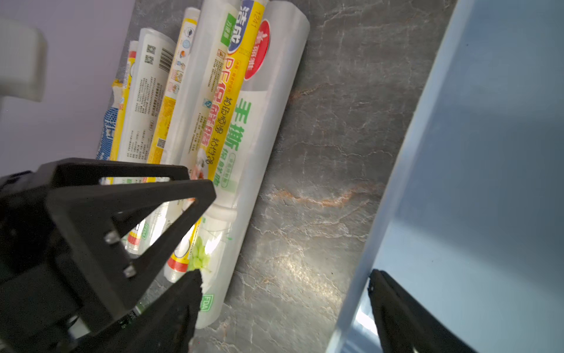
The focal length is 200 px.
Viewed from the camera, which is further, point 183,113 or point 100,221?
point 183,113

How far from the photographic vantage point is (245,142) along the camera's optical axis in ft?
0.60

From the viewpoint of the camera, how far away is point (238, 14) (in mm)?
215

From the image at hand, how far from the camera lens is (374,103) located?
0.17 m

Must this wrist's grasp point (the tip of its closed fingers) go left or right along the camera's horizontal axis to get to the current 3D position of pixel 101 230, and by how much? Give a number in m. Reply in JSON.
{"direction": "left", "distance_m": 0.085}

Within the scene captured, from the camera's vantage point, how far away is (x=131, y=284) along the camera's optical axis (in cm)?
10.4

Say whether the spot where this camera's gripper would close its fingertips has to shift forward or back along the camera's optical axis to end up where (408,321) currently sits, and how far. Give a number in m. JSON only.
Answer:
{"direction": "back", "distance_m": 0.029}

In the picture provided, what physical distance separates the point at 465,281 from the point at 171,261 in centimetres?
26.6

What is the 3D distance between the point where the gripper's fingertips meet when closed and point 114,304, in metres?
0.09

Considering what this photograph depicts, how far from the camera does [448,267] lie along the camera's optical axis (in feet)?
0.47

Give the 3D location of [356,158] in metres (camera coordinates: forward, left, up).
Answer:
(0.177, -0.066, 0.011)

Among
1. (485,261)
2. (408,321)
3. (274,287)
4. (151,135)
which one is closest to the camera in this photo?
(408,321)

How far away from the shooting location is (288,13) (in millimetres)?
173

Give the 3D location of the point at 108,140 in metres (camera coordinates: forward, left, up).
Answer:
(0.362, 0.320, 0.054)

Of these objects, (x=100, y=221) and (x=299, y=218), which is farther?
(x=299, y=218)

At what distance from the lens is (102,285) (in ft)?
0.31

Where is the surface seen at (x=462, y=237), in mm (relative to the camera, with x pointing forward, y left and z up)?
(140, -128, -43)

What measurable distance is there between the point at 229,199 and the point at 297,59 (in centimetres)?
13.9

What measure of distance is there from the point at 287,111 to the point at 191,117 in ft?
0.35

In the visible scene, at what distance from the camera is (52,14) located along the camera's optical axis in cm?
32.1

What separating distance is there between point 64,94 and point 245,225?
44.1 centimetres

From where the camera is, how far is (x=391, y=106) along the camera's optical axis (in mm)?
168

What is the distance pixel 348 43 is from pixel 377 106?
0.214 ft

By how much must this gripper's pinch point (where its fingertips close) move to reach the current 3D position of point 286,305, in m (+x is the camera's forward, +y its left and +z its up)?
(0.102, -0.003, -0.073)

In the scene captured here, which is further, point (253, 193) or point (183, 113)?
point (183, 113)

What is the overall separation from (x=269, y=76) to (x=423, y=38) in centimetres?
13.0

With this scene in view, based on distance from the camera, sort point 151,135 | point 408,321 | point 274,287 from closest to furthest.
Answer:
point 408,321
point 274,287
point 151,135
